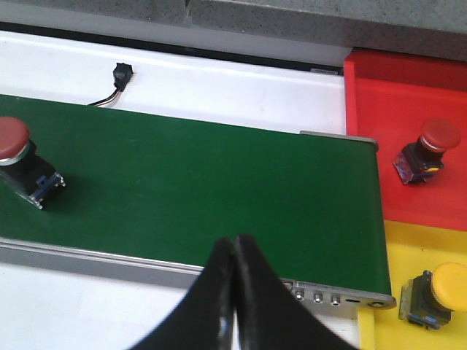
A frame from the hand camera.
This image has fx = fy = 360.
To aim the arm at the yellow button @ 449,275, jog it 16.9 centimeters to the right and 10.7 centimeters down.
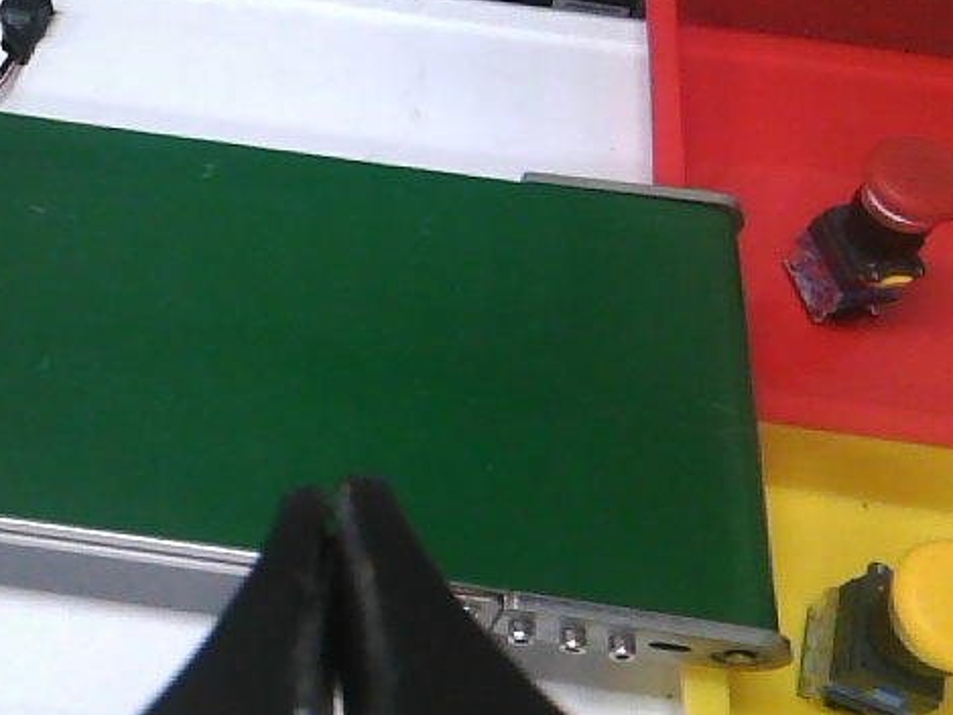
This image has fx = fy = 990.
To aim the arm at the red tray @ 791,63, jog it 22.2 centimeters to the right and 0.4 centimeters up.
